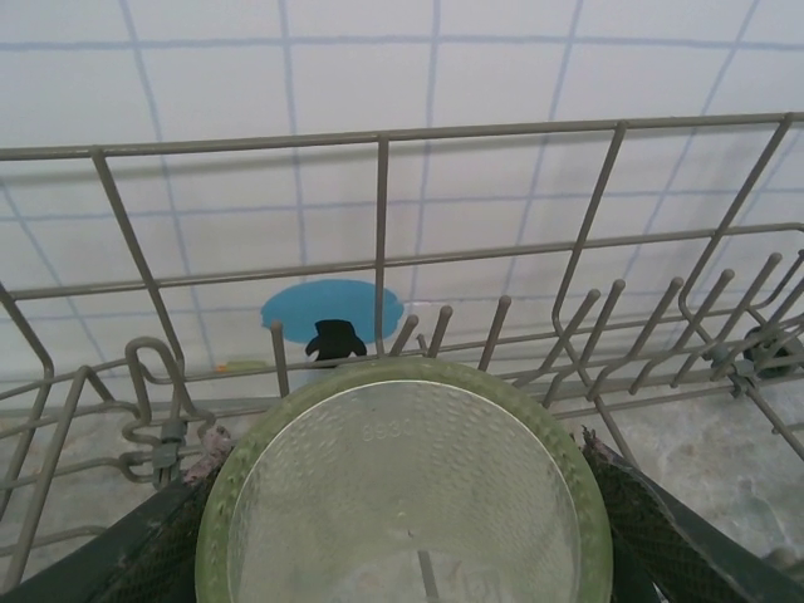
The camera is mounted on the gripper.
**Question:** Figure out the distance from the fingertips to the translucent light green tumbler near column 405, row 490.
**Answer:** 0.4 cm

